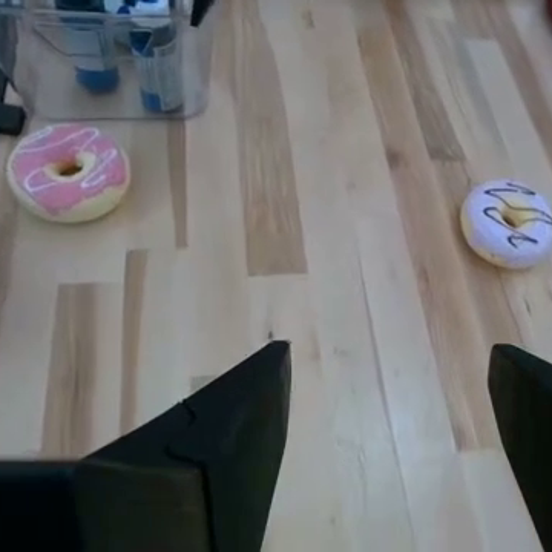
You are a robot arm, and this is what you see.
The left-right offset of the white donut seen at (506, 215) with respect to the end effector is 0.13 metres to the right.
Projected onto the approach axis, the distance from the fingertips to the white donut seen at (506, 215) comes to 0.33 metres.
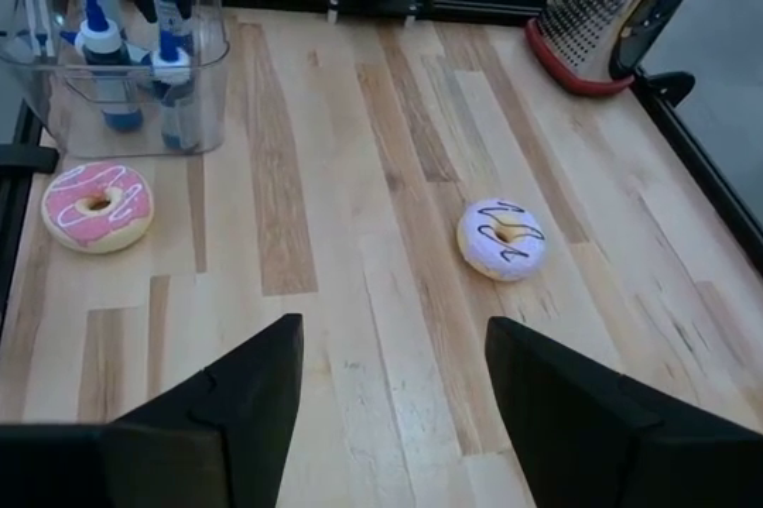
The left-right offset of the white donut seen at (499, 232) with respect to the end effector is 0.13 metres to the right.
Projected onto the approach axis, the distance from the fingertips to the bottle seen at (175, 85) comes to 0.30 metres.
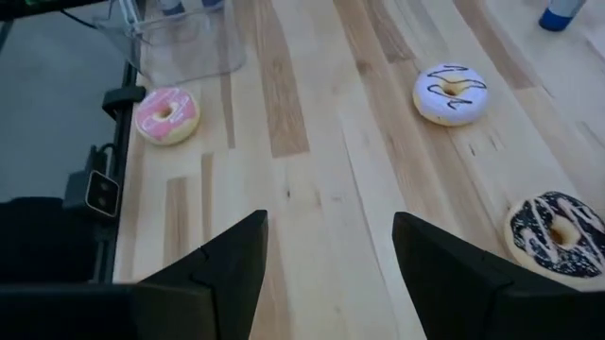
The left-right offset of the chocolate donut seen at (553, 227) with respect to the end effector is 0.22 metres to the right.
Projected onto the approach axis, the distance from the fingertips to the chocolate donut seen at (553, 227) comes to 0.15 metres.
